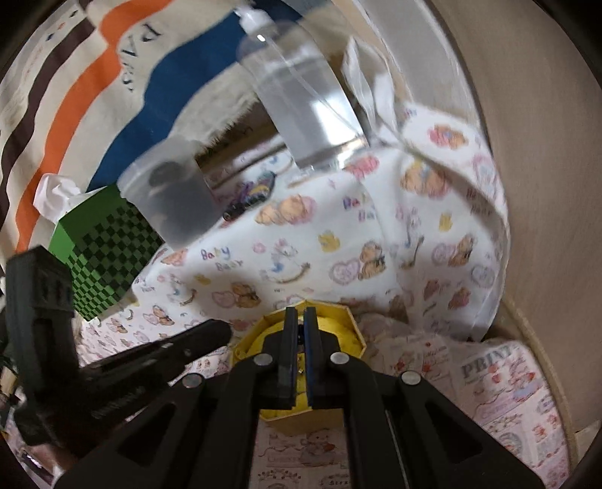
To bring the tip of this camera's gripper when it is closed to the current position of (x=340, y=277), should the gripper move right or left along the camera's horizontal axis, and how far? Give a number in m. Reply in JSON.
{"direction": "right", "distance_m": 0.035}

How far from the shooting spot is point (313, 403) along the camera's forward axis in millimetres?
64

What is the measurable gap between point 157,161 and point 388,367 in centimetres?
27.8

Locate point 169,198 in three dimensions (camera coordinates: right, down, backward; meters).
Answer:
(-0.125, -0.054, -0.192)

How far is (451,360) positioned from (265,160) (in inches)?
11.05

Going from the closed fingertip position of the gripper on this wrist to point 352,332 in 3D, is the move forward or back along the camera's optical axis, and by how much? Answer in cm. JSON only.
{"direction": "forward", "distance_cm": 5.3}

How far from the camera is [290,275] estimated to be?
19.9 centimetres

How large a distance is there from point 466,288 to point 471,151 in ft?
0.52

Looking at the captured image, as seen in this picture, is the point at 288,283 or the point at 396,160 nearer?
the point at 396,160

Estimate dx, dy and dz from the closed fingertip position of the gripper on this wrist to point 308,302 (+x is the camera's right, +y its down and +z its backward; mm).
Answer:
(8, 11, -94)

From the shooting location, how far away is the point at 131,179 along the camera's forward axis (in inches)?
6.78

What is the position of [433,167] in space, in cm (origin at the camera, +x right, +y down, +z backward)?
(9.9, -6.3, -14.0)

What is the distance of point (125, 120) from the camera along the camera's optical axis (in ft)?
0.67

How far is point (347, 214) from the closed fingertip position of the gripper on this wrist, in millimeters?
86

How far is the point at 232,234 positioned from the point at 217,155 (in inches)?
6.89

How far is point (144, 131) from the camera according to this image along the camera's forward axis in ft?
0.73

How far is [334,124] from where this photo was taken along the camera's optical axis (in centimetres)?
17.5

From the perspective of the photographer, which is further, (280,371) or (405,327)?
(405,327)

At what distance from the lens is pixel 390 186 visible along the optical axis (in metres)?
0.15

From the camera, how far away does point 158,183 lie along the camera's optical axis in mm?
182

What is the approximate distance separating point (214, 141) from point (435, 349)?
30.0 centimetres

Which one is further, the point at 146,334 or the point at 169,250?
the point at 146,334

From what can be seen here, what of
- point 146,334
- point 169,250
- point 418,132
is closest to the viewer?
point 418,132

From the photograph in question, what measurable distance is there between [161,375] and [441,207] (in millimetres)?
222

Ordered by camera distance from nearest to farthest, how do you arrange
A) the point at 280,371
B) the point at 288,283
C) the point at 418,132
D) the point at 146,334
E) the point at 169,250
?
the point at 280,371
the point at 418,132
the point at 288,283
the point at 169,250
the point at 146,334

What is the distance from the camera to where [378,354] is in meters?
0.18

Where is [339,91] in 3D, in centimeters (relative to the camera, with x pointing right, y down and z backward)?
(3.2, -13.1, -15.0)
